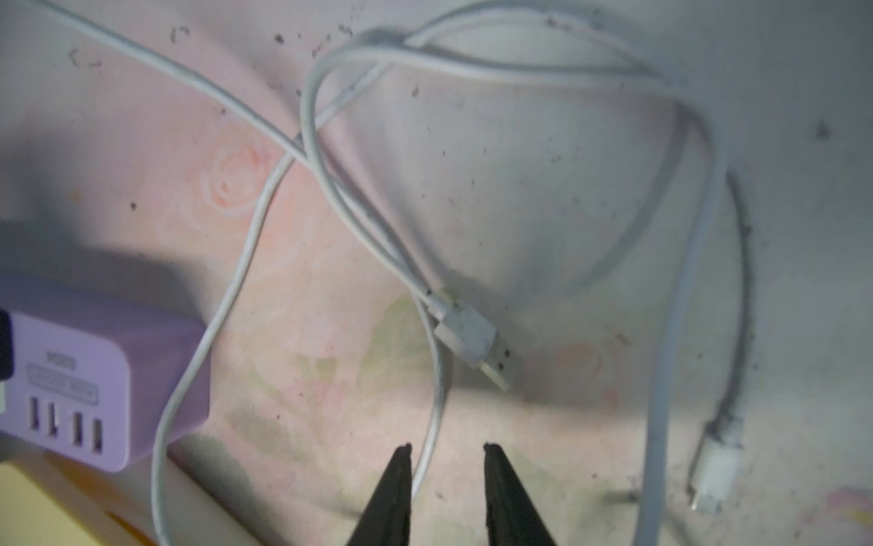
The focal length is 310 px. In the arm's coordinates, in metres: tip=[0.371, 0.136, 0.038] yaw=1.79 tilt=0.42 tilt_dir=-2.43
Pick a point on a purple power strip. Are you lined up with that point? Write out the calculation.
Purple power strip: pixel (101, 353)
Going straight down, the gripper lands at: (455, 417)
Gap right in the picture ≈ -0.125 m
Gap up in the picture ≈ 0.025 m
Picture right, in the arm's axes = (cos(yaw), sin(yaw)) = (cos(1.79), sin(1.79)) = (-0.217, 0.976)
Picture up, in the arm's axes = (-sin(yaw), cos(yaw)) = (-0.976, -0.217)
Move = gap right * picture right + gap up * picture up = -0.125 * (-0.217, 0.976) + 0.025 * (-0.976, -0.217) = (0.003, -0.127) m
New position = tip + move = (0.371, 0.136) + (0.003, -0.127) = (0.374, 0.009) m
Length of the move = sqrt(0.003^2 + (-0.127)^2) = 0.127 m
Lined up (within 0.02 m)? 0.127 >= 0.02, so no
